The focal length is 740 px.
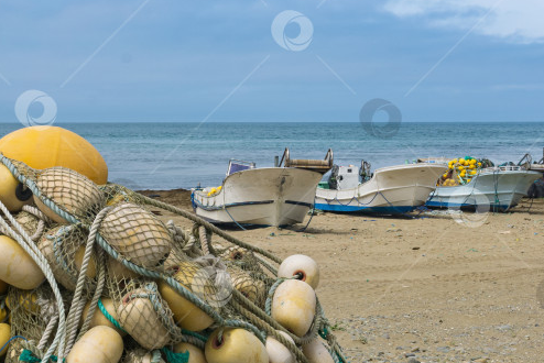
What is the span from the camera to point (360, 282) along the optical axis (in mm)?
10815

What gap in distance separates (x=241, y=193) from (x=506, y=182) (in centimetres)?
823

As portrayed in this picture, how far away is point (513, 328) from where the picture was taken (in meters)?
7.67

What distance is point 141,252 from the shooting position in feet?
12.5

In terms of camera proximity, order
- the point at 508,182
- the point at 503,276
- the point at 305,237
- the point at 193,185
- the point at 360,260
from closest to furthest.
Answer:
the point at 503,276 < the point at 360,260 < the point at 305,237 < the point at 508,182 < the point at 193,185

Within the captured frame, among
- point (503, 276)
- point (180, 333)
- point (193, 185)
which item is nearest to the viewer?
point (180, 333)

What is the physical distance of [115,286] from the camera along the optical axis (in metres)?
3.88

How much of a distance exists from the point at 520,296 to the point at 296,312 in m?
6.08

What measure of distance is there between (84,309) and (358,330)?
14.5 ft

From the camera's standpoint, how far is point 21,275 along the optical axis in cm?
382

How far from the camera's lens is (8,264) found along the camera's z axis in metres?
3.78

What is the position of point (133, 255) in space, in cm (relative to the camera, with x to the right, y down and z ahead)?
(-71, 38, 379)

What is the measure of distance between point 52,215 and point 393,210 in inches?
712

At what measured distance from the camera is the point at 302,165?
18682 millimetres

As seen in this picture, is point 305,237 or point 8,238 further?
point 305,237

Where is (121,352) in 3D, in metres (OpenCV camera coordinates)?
(-0.75, 0.86, 3.66)

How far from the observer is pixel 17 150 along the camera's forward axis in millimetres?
4648

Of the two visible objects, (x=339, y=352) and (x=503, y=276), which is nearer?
(x=339, y=352)

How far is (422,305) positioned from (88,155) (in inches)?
214

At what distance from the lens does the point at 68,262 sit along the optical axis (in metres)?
3.85

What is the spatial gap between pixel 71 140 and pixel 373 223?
15809mm

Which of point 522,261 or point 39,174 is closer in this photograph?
point 39,174

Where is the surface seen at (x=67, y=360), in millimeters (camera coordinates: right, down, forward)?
(-991, 868, 3543)
